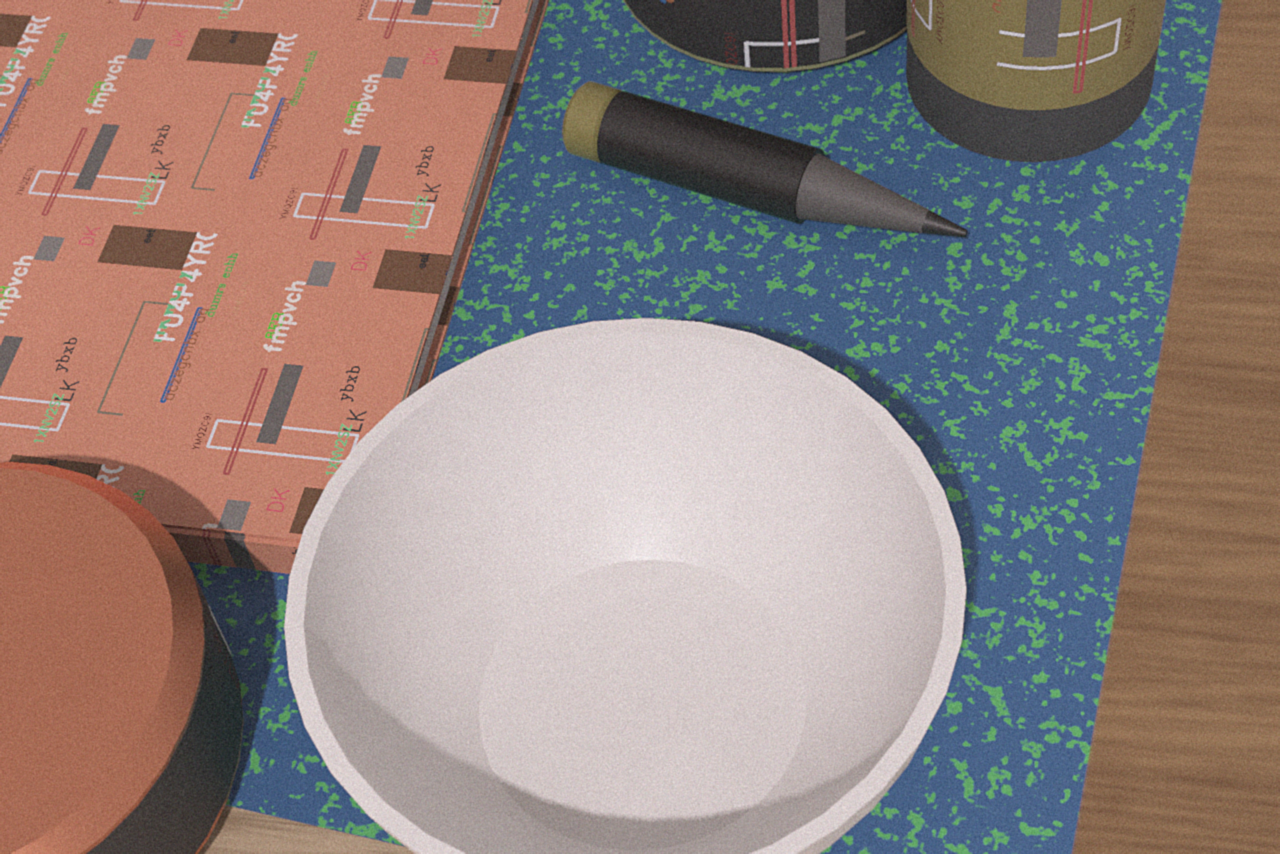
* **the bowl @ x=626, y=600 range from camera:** 14.6 in
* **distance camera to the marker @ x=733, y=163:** 16.5 in
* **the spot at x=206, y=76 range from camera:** 17.7 in
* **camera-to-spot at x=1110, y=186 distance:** 16.7 in
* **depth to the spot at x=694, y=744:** 13.9 in
